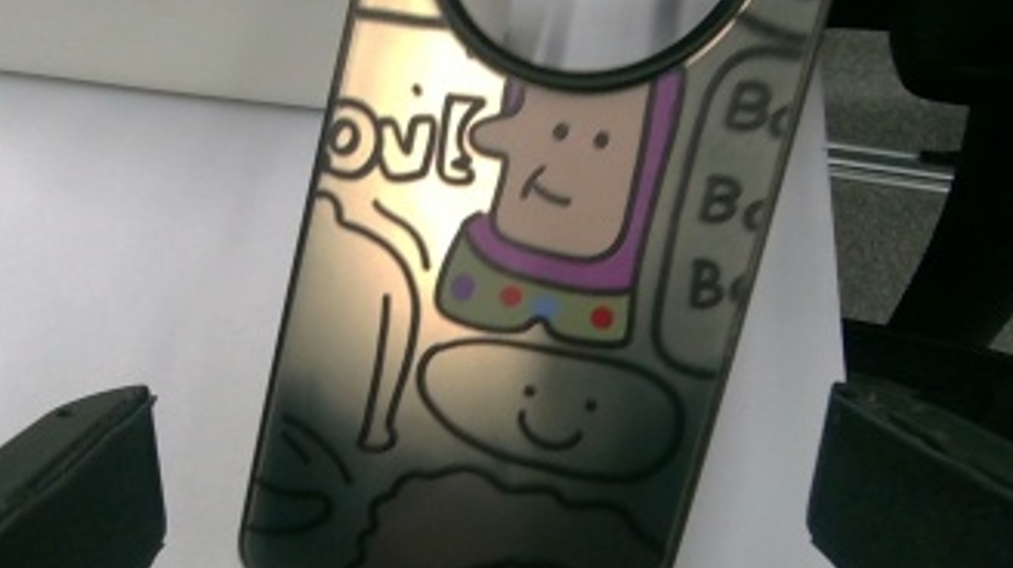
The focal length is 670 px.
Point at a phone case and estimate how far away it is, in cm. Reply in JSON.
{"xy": [542, 199], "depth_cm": 11.6}
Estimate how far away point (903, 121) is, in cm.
110.9
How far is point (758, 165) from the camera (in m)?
0.11
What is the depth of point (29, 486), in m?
0.07
